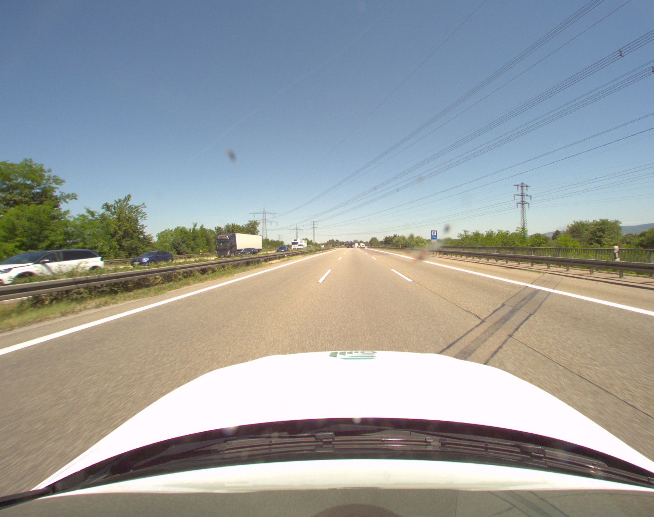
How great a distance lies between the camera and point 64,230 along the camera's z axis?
31984mm

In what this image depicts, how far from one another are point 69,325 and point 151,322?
154cm

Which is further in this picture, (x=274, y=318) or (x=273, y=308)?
(x=273, y=308)

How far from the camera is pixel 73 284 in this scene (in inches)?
329

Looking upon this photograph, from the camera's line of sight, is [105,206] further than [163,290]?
Yes

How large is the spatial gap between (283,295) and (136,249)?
135 feet

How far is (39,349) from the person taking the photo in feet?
15.9

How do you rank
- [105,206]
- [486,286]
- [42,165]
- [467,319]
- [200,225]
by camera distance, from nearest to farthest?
[467,319] → [486,286] → [42,165] → [105,206] → [200,225]

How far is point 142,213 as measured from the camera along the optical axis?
4259cm

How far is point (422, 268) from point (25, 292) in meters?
15.9

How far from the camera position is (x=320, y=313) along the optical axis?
652 cm

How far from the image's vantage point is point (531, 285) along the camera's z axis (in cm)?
989

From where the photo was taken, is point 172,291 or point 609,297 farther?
point 172,291

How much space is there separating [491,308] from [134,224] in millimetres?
46974

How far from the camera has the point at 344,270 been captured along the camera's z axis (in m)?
17.3

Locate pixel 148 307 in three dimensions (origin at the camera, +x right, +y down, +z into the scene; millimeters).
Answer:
(-4438, 1198, 7810)

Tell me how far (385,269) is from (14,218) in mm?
33644

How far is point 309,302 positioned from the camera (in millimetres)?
7870

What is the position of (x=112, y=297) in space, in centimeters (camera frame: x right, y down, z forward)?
(-627, 110, 921)

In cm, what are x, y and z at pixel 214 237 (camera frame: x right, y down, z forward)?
(-2681, -530, 7314)

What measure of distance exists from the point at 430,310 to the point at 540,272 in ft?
34.9

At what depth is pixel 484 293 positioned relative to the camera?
27.6 ft

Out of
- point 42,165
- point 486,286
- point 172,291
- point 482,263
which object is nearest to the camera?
point 486,286
